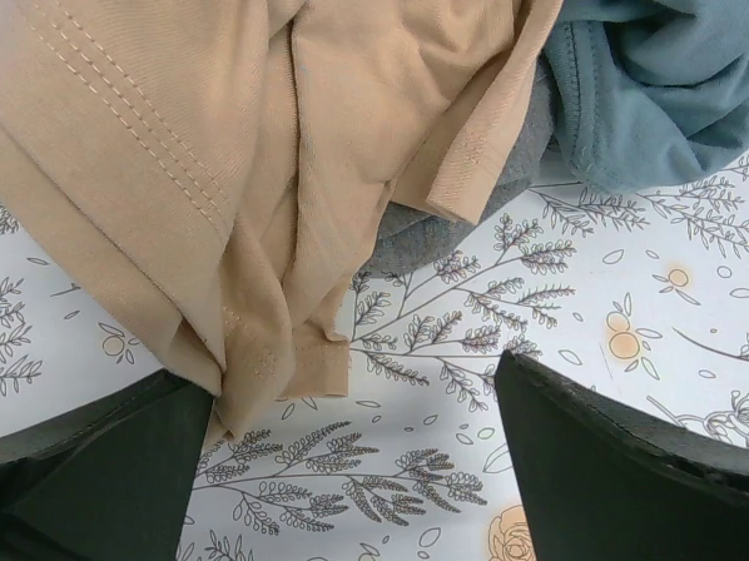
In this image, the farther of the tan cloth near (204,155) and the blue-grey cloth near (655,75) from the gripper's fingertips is the blue-grey cloth.
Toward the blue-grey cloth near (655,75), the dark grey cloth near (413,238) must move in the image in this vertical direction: up.
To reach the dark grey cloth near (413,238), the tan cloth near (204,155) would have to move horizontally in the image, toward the right.
